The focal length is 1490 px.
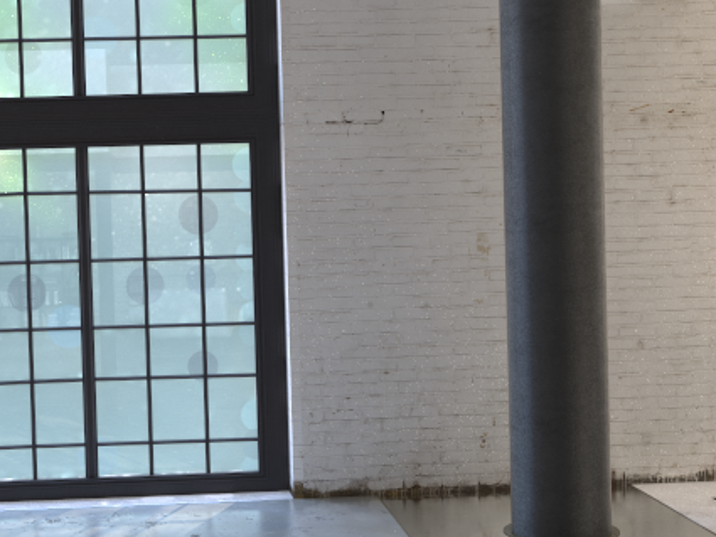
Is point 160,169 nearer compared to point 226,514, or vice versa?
point 226,514

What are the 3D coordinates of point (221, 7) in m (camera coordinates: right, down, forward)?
(-0.85, -1.63, 9.29)

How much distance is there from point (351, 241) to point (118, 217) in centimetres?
146

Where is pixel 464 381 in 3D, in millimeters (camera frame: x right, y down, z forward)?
(644, 692, 9280)

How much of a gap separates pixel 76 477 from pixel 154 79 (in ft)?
8.34

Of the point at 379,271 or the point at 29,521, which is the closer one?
the point at 29,521

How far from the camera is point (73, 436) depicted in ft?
30.4

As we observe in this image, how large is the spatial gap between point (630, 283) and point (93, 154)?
3422mm

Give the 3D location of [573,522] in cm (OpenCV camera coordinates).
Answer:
(111, 132, 793)

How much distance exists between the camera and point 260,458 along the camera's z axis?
9.40 meters

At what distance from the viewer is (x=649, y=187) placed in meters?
9.39

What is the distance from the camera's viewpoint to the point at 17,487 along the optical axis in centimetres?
918

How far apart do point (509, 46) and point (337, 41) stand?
1476 mm

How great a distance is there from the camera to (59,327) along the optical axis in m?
9.23

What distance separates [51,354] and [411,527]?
2554 millimetres

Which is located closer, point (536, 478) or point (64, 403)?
point (536, 478)

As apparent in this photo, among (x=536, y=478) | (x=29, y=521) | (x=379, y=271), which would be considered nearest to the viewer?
(x=536, y=478)

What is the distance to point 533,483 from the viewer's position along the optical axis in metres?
7.98

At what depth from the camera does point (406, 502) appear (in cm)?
900

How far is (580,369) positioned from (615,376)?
157cm

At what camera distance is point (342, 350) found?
9.17 m

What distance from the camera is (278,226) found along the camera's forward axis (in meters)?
9.34

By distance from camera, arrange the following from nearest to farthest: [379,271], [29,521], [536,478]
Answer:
[536,478] → [29,521] → [379,271]
